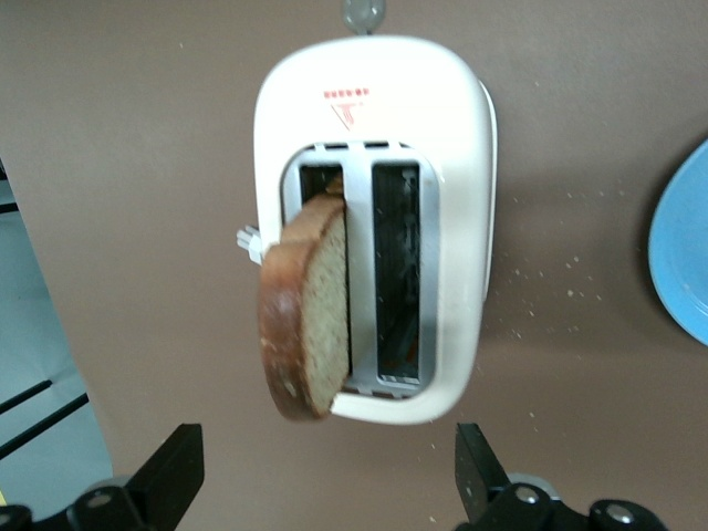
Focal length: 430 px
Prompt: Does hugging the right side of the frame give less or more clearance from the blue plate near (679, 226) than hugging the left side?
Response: less

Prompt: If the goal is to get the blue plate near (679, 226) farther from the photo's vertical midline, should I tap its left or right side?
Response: left

